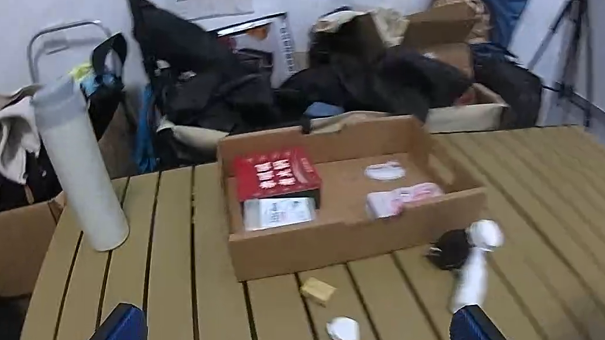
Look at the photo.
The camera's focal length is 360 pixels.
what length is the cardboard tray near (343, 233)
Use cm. 32.2cm
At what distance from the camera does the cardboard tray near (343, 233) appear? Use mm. 369mm
